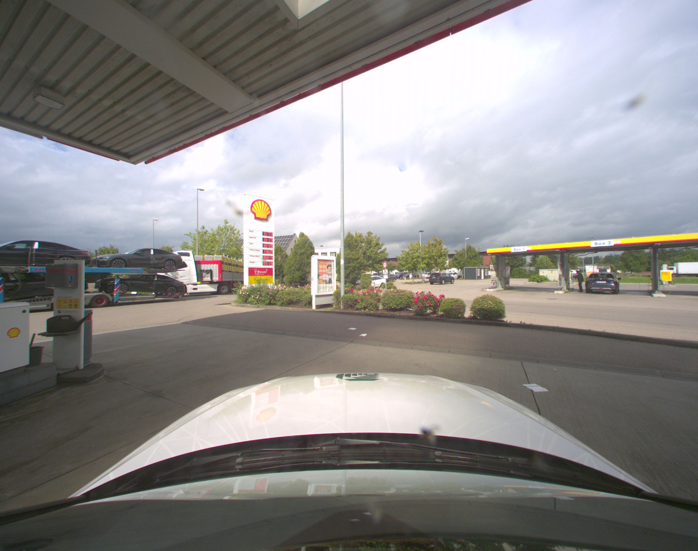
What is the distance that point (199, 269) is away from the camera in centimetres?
2270

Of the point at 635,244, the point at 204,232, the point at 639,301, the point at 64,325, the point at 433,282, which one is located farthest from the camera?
the point at 204,232

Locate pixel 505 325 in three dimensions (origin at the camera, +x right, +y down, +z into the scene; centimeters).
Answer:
(445, 150, 770)

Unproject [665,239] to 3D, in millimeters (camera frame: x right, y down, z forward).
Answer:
(18655, -2053, 15666)

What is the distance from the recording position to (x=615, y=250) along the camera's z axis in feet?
63.3

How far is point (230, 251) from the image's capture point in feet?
199

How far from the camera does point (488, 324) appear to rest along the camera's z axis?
7939mm

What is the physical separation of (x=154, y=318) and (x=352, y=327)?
8864 mm

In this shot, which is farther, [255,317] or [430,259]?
[430,259]

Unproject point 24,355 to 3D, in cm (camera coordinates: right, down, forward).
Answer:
(-429, 104, 340)

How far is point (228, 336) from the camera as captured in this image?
7277 millimetres

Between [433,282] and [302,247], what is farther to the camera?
[433,282]

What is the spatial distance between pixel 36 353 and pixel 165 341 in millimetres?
3295

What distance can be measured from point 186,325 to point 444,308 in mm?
8998

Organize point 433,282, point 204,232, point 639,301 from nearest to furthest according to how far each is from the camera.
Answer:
point 639,301 → point 433,282 → point 204,232

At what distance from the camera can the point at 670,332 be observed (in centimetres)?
740

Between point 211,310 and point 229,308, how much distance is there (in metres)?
0.86

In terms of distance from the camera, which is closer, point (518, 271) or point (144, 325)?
point (144, 325)

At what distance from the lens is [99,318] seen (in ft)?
36.3

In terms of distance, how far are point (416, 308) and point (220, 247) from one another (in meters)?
61.8

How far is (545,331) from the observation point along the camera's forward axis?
274 inches

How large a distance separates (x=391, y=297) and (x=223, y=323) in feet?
20.7

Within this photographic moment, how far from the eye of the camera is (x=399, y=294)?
10.4 meters
